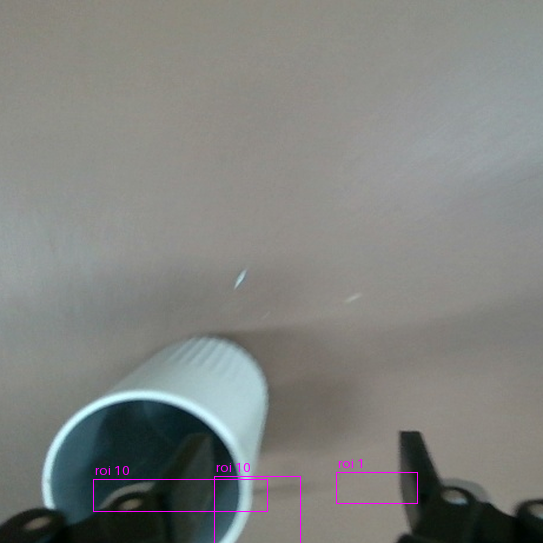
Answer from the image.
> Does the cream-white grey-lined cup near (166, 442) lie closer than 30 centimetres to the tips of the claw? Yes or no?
Yes.
